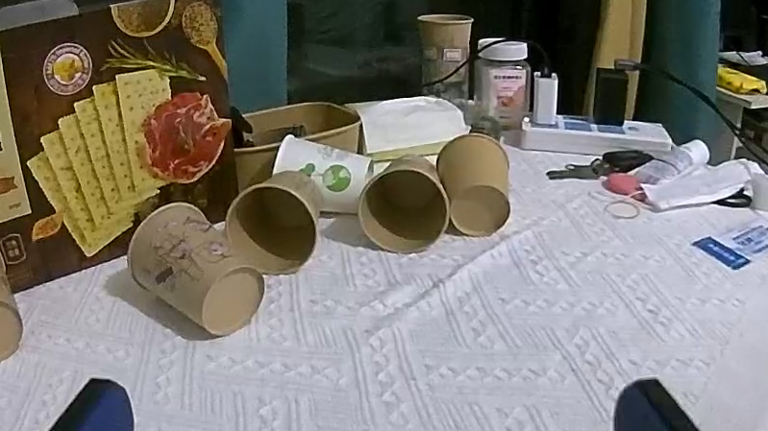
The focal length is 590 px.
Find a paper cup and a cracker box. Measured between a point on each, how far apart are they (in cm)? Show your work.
Paper cup: at (183, 259), depth ≈ 38.6 cm
Cracker box: at (33, 108), depth ≈ 40.5 cm
Difference across the image ≈ 17.9 cm
Depth difference = 40.5 - 38.6 = 1.9 cm
Straight-line distance = √(difference across the image² + depth difference²) = √(17.9² + 1.9²) = 18.0 cm
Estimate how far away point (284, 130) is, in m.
0.686
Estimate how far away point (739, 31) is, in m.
1.519
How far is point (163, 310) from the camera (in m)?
0.425
